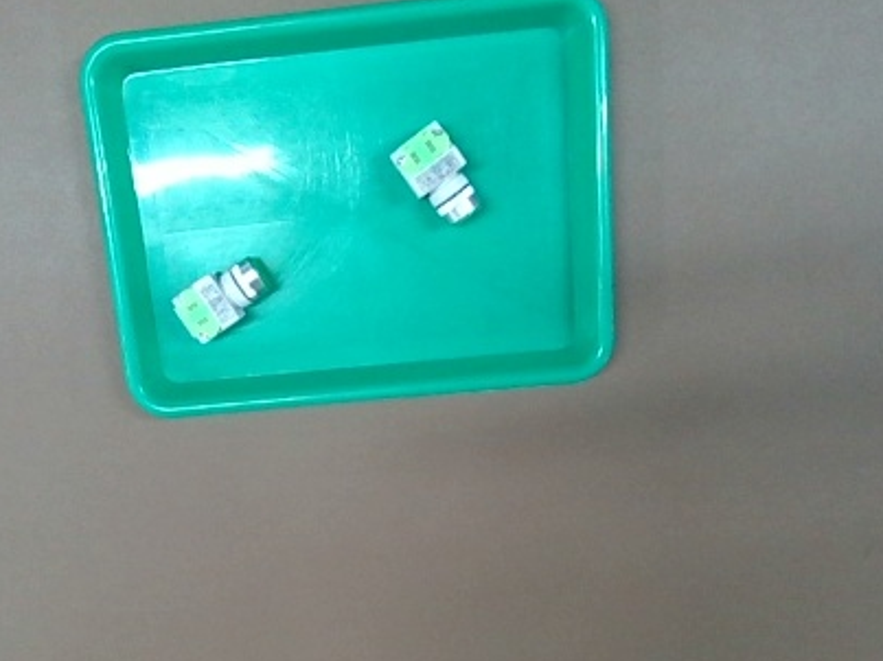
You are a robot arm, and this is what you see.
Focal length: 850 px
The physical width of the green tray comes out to 33.4 cm.
